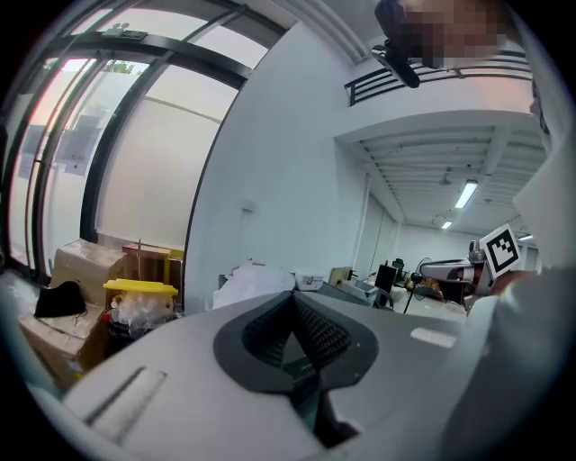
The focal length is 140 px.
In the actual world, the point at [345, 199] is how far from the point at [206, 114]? 183.6 centimeters
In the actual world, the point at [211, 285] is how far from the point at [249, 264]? 52.6 centimeters
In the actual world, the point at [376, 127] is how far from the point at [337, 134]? 48.3 centimeters
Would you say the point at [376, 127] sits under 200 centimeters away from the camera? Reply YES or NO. YES
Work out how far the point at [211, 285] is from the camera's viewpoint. 87.8 centimeters
